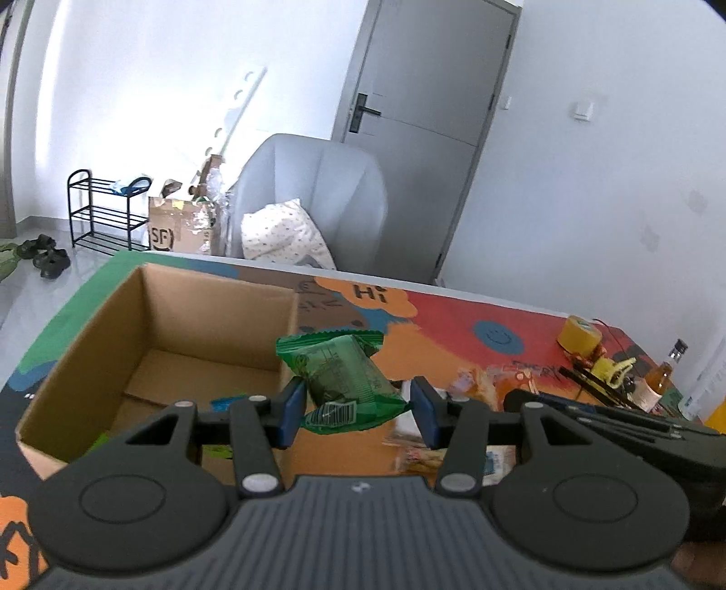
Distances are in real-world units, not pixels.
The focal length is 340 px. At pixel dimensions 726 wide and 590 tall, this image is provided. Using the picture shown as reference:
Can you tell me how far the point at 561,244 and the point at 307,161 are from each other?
96.3cm

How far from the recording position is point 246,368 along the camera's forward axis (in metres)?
0.322

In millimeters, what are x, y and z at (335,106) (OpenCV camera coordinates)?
(-134, -1080, 1621)

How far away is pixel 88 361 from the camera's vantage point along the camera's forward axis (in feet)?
0.596

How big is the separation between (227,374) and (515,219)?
1.476m

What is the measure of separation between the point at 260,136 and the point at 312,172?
33.93 inches

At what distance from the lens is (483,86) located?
62.17 inches

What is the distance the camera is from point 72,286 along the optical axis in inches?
53.60

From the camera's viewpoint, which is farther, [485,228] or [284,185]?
[485,228]

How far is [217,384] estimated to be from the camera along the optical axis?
29.5 cm

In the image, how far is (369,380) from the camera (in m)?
0.136

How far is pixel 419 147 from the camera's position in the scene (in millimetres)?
1777

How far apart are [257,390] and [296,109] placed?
1749 millimetres

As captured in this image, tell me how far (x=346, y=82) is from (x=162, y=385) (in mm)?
1805

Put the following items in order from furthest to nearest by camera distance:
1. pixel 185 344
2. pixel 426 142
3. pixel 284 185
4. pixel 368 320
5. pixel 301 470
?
pixel 426 142 → pixel 284 185 → pixel 368 320 → pixel 185 344 → pixel 301 470

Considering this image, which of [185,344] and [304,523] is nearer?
[304,523]

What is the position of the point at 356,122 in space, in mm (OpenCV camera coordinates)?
(-21, -1006, 1678)

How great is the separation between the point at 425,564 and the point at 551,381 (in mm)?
501

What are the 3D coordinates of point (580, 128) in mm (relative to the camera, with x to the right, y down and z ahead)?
(857, -686, 974)

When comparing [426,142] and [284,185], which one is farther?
[426,142]

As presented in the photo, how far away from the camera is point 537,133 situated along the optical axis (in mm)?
1260

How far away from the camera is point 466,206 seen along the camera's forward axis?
1935 millimetres

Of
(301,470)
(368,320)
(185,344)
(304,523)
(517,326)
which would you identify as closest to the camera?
(304,523)
